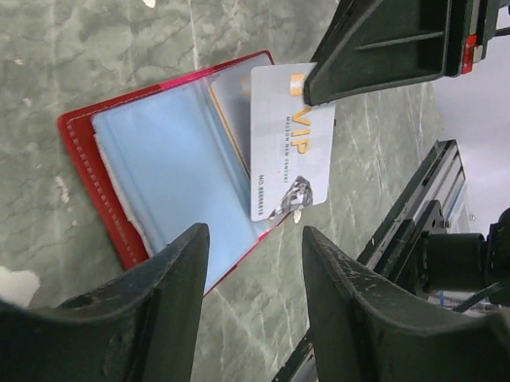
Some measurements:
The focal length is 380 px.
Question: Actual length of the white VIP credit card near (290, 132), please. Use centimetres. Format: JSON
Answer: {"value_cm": 8.3}

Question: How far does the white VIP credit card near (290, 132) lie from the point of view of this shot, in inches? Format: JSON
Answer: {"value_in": 8.0}

